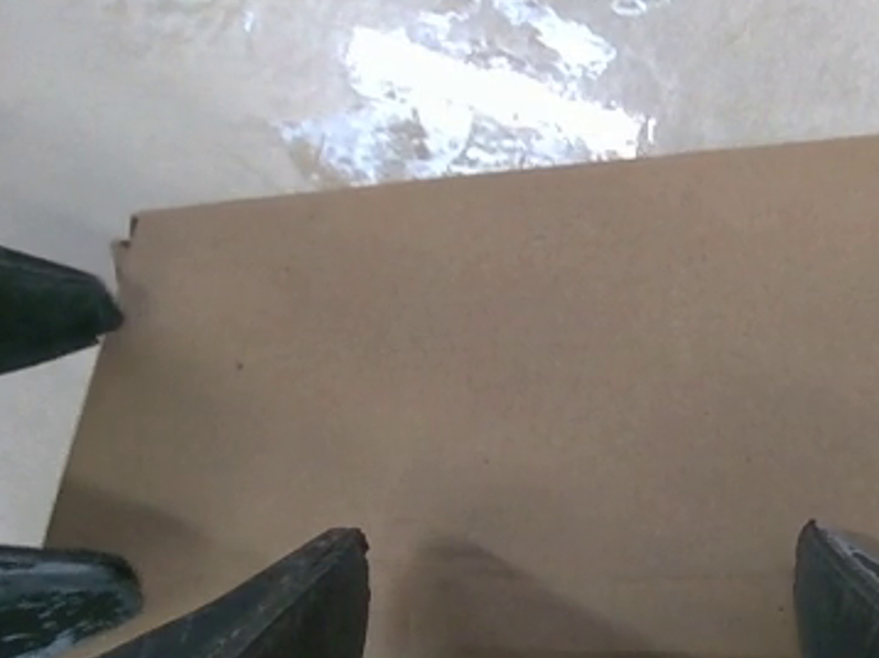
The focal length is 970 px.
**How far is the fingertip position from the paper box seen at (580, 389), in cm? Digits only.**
3.2

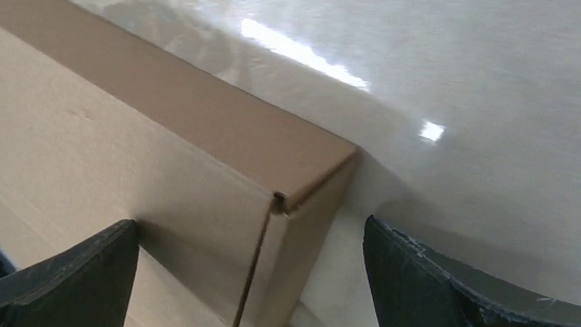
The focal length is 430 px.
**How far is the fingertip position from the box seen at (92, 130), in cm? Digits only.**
6.4

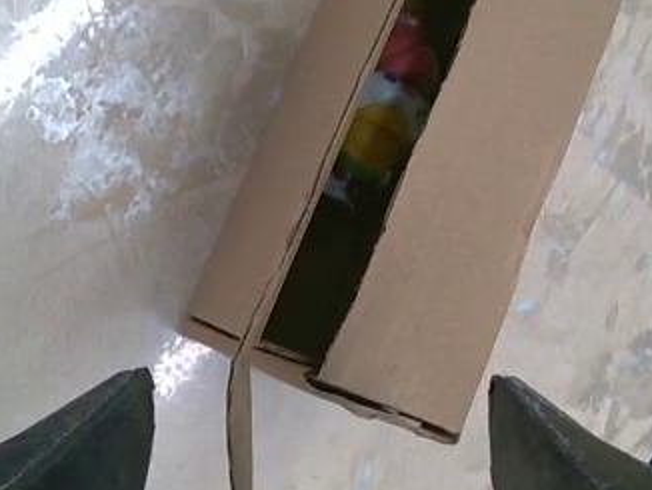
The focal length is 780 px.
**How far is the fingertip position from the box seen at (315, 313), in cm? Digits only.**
12.8

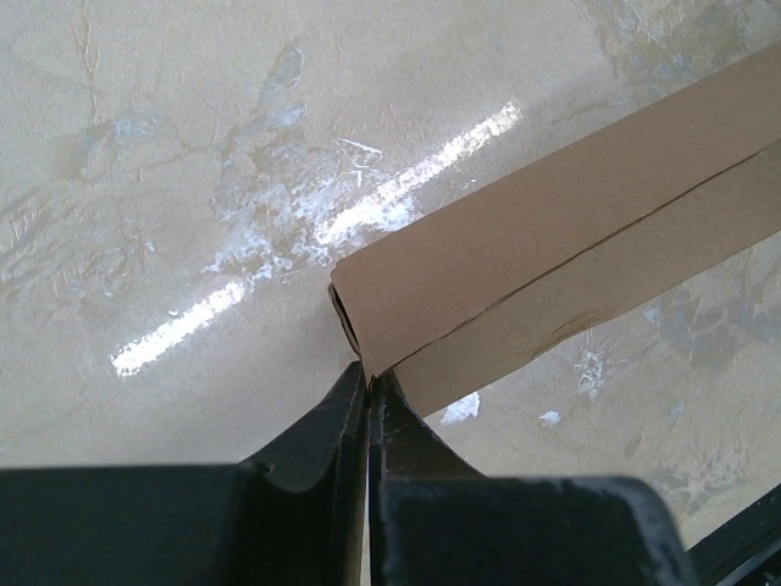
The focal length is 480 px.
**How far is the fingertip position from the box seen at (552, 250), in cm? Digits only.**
6.6

